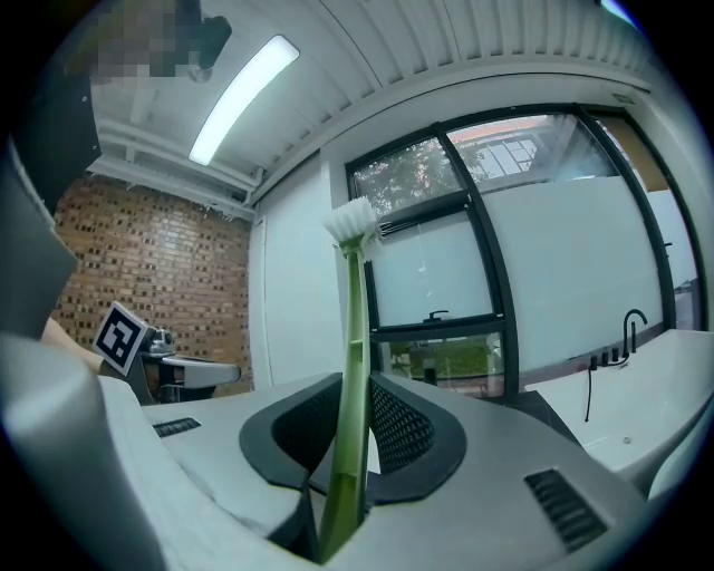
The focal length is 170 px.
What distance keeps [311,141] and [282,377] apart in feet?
8.803

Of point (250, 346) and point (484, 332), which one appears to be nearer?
point (484, 332)

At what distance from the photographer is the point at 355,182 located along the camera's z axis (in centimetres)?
173.6

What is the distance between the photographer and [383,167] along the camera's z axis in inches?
63.20

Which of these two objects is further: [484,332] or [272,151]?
[272,151]

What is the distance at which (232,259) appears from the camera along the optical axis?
2187mm

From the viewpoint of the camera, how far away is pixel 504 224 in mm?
1003

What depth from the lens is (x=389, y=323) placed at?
1.391 meters

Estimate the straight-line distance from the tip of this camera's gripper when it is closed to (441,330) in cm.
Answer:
120.8

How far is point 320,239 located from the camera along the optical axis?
152.4 centimetres

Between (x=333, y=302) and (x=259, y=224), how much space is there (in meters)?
1.898

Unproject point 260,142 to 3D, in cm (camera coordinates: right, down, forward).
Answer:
(-117.1, -177.2, 158.5)

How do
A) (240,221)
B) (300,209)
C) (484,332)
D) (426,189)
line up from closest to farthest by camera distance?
(484,332), (426,189), (300,209), (240,221)

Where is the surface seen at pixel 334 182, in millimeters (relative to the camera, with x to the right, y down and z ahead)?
(-202, -1022, 1551)

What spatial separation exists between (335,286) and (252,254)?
1.716 metres

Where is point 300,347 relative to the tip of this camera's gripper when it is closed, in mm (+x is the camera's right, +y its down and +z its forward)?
(-505, 558, 1418)

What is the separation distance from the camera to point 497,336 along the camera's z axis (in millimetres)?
964

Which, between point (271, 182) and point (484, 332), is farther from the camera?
point (271, 182)

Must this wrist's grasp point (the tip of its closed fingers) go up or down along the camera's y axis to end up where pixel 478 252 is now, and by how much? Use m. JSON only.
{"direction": "up", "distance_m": 0.288}

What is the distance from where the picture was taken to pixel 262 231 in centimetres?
216.0

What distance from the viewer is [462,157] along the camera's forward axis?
1.201 m

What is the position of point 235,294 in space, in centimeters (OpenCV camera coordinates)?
(-170.5, 16.4, 215.3)

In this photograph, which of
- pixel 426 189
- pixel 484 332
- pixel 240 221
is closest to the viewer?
pixel 484 332

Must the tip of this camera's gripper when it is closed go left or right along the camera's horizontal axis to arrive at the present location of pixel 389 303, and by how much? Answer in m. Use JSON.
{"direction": "right", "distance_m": 0.310}

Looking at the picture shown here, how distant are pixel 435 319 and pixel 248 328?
95.43 inches

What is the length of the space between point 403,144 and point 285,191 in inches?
62.20

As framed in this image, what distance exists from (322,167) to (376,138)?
712mm
